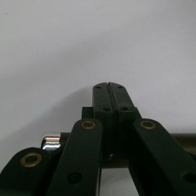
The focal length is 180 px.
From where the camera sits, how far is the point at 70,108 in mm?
114

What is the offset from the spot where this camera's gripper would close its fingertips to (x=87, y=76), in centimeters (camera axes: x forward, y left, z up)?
(1.1, 1.5, 1.7)

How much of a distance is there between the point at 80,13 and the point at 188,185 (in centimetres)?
13.4

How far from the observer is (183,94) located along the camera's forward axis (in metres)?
0.13

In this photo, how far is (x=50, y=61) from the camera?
122 millimetres

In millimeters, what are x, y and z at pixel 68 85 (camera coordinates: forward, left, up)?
(118, 20, 8)

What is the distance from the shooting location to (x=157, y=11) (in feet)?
0.49

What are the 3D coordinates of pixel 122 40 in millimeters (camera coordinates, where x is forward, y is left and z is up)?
(136, -19, 44)

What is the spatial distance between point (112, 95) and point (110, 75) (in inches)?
1.43

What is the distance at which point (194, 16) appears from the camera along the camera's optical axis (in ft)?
0.51

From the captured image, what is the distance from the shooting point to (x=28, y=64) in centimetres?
11.9

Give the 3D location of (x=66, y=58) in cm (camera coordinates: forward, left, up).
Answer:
(12.5, 2.2, 2.8)

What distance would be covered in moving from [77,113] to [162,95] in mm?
61

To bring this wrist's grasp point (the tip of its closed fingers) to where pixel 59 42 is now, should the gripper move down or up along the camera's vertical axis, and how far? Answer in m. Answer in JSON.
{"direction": "up", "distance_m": 0.042}

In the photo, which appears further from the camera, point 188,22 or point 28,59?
point 188,22

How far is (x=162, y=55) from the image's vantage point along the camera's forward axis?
0.14 m

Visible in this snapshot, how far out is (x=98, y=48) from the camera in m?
0.13

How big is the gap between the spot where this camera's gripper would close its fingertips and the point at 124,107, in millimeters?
30

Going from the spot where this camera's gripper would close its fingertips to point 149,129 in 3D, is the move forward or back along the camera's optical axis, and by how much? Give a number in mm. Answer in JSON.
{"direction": "back", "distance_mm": 41}

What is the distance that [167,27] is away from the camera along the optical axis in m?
0.15

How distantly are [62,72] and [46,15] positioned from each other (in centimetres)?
4.9

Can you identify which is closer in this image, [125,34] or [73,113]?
[73,113]

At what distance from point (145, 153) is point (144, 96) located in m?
0.07

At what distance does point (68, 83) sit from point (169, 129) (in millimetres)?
75

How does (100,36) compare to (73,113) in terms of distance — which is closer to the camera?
(73,113)
